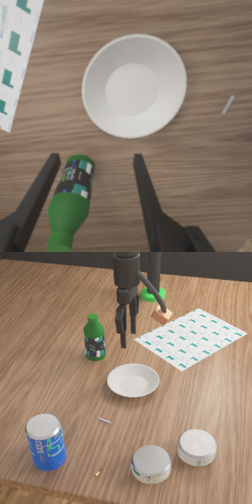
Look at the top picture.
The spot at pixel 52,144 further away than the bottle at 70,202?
yes
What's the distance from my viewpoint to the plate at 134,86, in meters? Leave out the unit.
0.199
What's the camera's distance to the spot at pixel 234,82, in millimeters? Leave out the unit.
217
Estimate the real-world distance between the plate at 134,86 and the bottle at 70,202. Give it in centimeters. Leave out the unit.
18.4
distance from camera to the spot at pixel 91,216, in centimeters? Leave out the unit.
36.6
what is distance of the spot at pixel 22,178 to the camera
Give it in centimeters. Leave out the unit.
27.6
